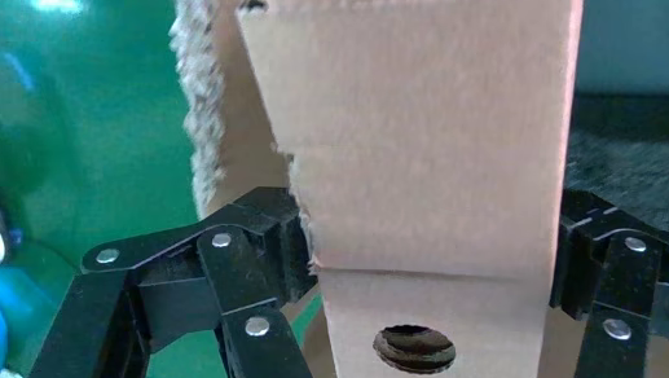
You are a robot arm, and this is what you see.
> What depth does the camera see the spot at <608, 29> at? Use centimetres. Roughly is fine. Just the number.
39
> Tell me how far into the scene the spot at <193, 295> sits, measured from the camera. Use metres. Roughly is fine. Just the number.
0.12
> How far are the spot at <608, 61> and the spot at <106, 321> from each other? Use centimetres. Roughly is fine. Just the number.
41
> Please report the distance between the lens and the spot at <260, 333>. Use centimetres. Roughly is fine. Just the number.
10
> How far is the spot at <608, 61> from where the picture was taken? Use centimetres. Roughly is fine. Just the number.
40
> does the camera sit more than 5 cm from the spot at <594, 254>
yes
